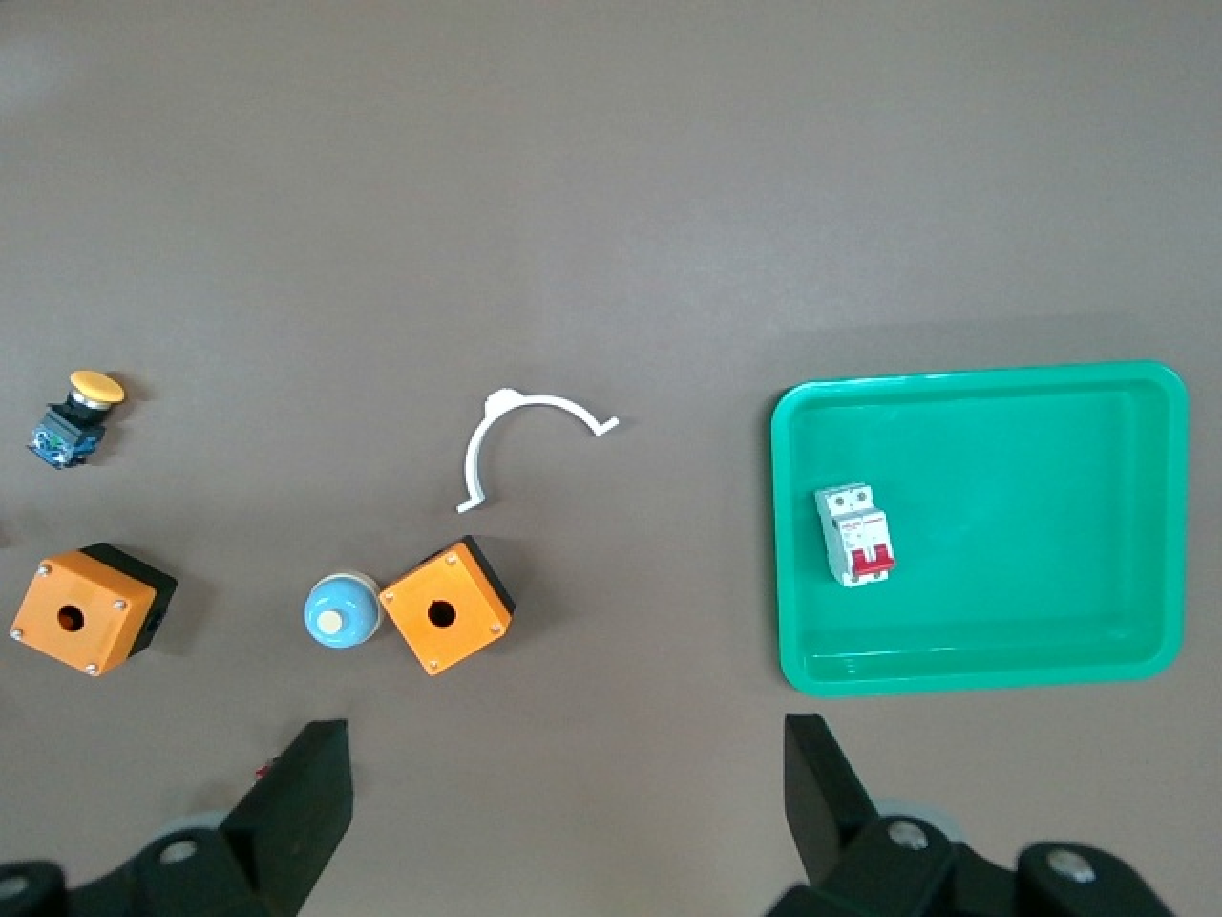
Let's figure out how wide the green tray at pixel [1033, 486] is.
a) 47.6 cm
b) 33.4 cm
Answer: b
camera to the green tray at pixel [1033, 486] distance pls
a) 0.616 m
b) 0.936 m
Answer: a
